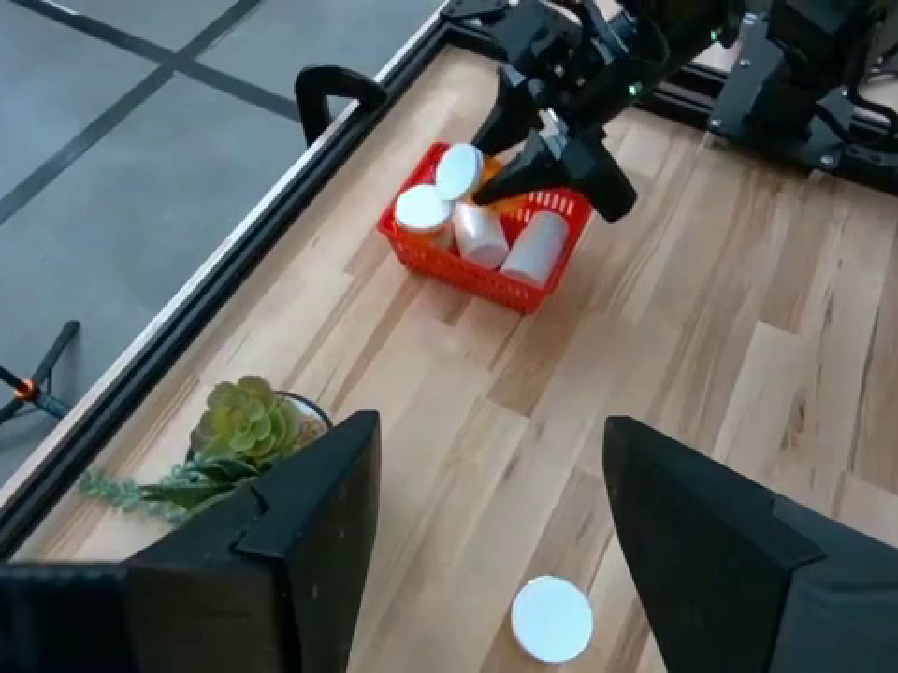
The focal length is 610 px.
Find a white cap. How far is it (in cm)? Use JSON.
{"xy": [550, 606], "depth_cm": 34.2}
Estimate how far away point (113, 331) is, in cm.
148.6
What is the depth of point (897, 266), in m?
0.540
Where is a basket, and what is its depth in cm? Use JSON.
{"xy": [431, 260], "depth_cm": 50.1}
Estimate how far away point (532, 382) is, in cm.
48.3
